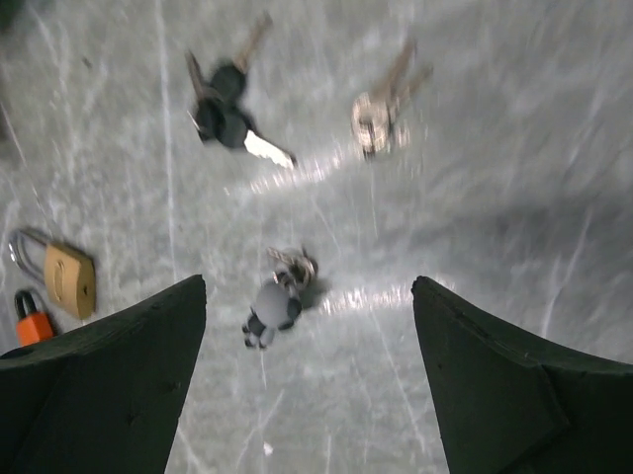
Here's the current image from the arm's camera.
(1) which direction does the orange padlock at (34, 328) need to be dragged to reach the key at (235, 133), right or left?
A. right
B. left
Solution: A
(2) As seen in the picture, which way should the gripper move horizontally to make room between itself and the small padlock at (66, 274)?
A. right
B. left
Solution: A
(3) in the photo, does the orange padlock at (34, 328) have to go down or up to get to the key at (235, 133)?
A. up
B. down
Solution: A
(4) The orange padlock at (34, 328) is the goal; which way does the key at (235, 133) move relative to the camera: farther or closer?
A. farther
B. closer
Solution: A
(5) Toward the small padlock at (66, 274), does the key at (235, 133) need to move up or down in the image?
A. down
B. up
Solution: A
